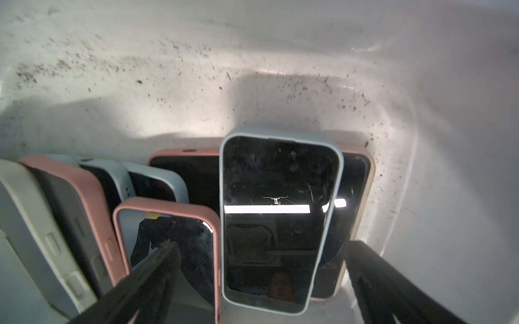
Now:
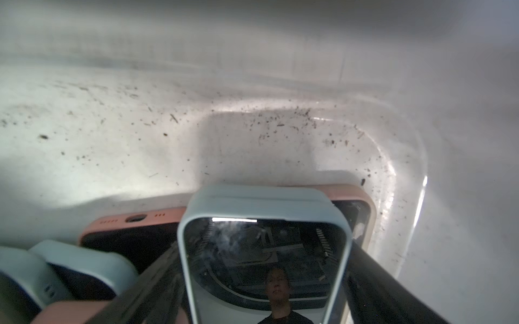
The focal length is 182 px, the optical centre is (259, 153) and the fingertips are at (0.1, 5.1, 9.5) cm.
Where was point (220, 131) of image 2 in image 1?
[259, 89]
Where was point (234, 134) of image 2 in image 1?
[269, 92]
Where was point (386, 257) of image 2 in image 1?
[383, 215]
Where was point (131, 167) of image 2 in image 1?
[192, 111]
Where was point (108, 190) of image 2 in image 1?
[173, 128]
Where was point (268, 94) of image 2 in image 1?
[298, 61]
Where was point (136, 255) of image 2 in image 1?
[187, 179]
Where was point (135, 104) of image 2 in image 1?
[204, 63]
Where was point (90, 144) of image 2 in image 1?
[168, 90]
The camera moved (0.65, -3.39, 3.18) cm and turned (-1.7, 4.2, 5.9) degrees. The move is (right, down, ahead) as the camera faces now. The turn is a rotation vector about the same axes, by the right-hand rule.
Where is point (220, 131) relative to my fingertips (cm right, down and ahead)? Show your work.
In image 1: (259, 89)
Lens distortion: small, but non-square pixels can throw off triangulation
Depth by eye ≈ 9.3 cm
Right of the camera = (x − centre x) × depth ÷ focal length = (220 − 259) × 9.3 ÷ 182 = -2.0 cm
Down from the camera = (y − centre y) × depth ÷ focal length = (131 − 153) × 9.3 ÷ 182 = -1.1 cm
Offset = (right, down, depth) − fingertips = (-2.0, -1.1, 9.3) − (0.1, 5.1, 9.5) = (-2.1, -6.2, -0.2) cm
Between the fingers? no
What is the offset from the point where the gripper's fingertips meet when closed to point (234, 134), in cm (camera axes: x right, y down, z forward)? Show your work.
In image 1: (269, 92)
Lens distortion: small, but non-square pixels can throw off triangulation
Depth by eye ≈ 9.4 cm
Right of the camera = (x − centre x) × depth ÷ focal length = (234 − 259) × 9.4 ÷ 182 = -1.3 cm
Down from the camera = (y − centre y) × depth ÷ focal length = (134 − 153) × 9.4 ÷ 182 = -1.0 cm
Offset = (right, down, depth) − fingertips = (-1.3, -1.0, 9.4) − (0.1, 5.1, 9.5) = (-1.4, -6.1, -0.1) cm
Between the fingers? no
